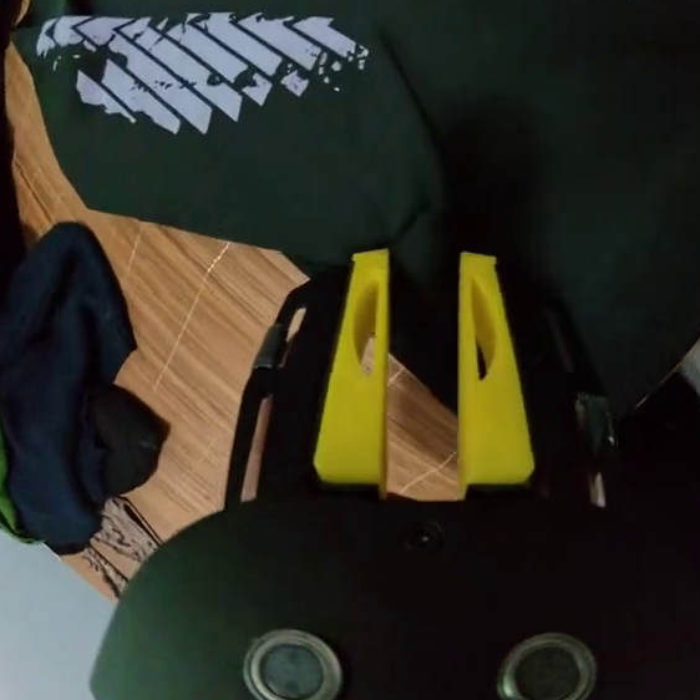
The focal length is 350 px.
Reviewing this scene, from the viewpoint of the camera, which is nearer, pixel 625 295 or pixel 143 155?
pixel 625 295

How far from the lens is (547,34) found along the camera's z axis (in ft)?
0.426

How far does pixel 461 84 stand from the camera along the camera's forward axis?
16.2 centimetres

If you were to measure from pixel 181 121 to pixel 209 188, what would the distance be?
0.201ft

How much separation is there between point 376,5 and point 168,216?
0.221 meters

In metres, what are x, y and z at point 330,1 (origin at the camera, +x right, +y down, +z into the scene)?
(-0.027, -0.225, 0.157)

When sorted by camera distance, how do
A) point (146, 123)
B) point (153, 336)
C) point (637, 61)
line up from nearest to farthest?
point (637, 61)
point (146, 123)
point (153, 336)

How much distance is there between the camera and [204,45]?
0.621 feet

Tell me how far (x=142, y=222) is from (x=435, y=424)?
29.5cm

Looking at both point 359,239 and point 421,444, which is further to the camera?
point 421,444

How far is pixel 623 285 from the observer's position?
0.185 m

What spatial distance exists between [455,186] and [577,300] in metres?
0.114

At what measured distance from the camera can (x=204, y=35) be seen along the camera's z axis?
18.6 centimetres

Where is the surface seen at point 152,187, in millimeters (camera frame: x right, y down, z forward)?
(-169, -121, 247)

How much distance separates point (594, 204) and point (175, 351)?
1.185 feet

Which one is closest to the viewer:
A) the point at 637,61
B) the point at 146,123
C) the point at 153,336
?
the point at 637,61

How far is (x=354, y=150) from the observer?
197 mm

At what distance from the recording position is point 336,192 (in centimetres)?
21.2

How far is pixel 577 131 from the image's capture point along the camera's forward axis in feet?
0.502

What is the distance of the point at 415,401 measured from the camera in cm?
26.5

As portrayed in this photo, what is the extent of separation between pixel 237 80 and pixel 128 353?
27.3 cm

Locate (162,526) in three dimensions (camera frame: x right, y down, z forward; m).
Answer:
(-0.288, 0.274, 0.478)

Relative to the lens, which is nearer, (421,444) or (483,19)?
(483,19)
